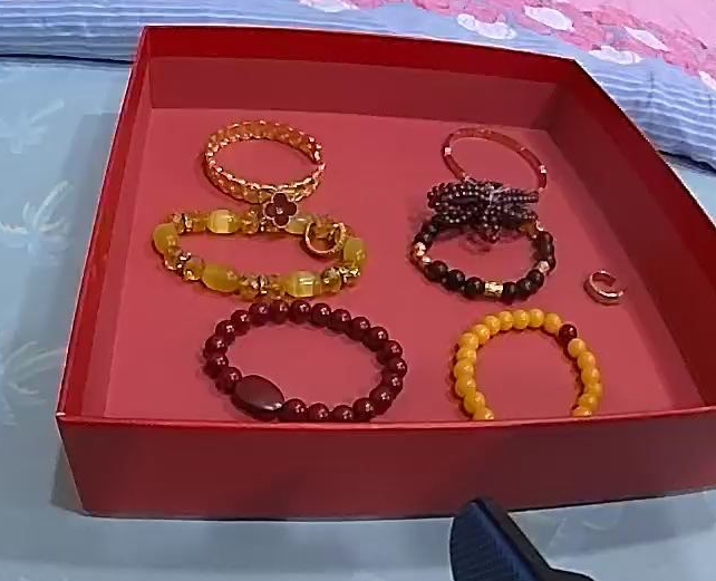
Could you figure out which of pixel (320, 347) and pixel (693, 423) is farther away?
Farther: pixel (320, 347)
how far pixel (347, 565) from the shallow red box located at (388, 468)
Close to 1.4 inches.
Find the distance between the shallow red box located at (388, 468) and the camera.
Its depth is about 6.9 inches.
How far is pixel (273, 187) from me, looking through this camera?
I'd estimate 11.5 inches.
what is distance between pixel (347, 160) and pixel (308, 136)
About 0.9 inches apart.
